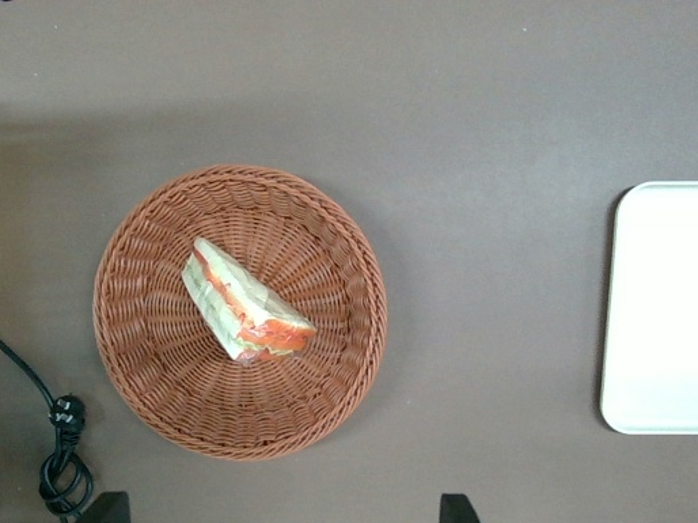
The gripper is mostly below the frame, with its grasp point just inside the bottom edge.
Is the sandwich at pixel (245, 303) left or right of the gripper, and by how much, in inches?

Estimate: 2.3 inches to the left.

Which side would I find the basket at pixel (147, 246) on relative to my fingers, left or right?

Left, that's it.

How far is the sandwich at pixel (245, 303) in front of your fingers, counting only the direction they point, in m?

0.301 metres along the approach axis.

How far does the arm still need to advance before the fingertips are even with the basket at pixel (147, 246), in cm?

39.1 centimetres more.

